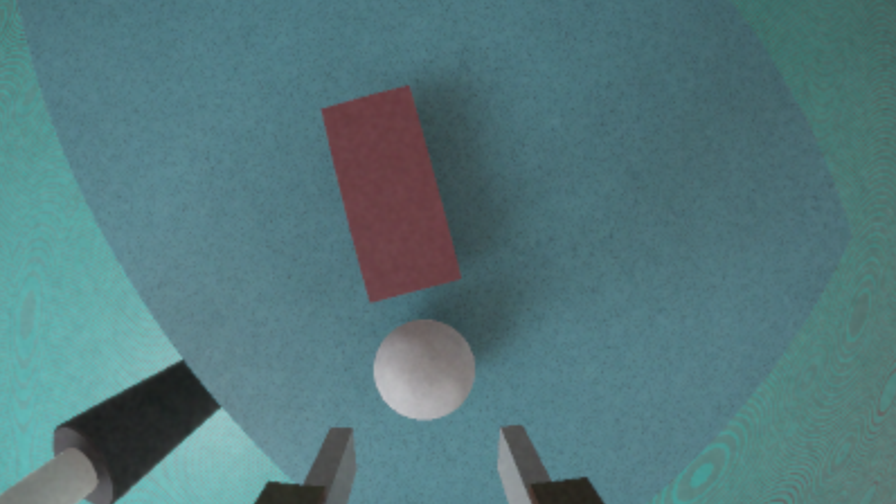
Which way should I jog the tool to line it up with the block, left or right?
left
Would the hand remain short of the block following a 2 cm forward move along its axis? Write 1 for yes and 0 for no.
1
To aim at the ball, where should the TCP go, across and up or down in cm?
0.1 to the left, 2.8 up
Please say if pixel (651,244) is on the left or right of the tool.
right
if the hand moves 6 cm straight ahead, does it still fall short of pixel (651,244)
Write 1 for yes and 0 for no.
1
